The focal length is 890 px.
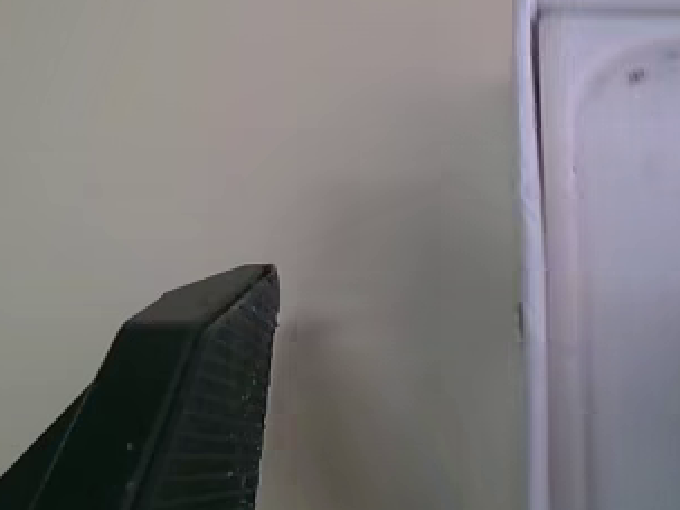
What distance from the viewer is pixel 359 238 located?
0.117 m

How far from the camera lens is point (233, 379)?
8.3 cm

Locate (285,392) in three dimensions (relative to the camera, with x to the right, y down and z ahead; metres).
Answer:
(-0.007, 0.017, 0.110)

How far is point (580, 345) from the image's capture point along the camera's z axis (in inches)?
3.91

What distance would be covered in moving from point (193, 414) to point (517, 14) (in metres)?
0.069

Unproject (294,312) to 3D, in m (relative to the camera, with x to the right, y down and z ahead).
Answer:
(-0.006, 0.007, 0.113)

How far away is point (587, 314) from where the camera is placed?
0.329 feet

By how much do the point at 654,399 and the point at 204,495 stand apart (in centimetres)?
5.3

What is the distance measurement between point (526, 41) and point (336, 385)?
0.050m

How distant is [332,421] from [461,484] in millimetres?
17

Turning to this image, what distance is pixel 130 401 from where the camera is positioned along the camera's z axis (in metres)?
0.069

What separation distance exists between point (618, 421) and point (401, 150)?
49 mm

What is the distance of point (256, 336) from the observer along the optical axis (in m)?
0.094

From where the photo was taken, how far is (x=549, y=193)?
10.5 cm

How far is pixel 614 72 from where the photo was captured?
11.1 cm

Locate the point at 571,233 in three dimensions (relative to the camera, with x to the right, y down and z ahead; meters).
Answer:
(0.028, -0.003, 0.103)

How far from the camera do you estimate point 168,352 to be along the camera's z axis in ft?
0.242
